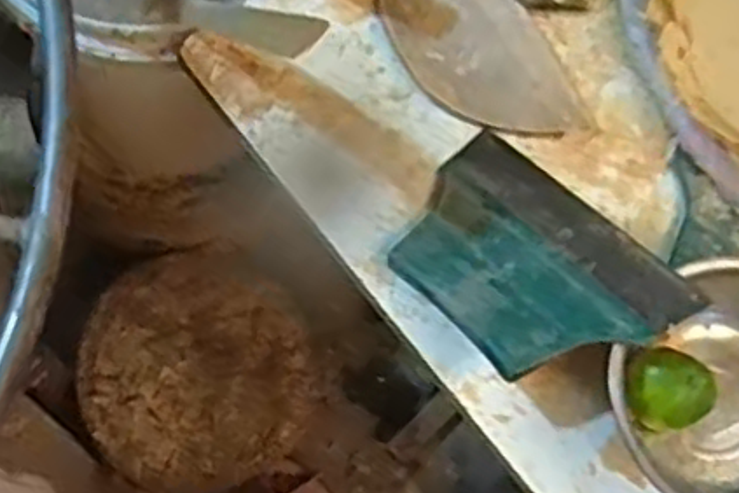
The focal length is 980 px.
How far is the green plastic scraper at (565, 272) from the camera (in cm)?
63.5
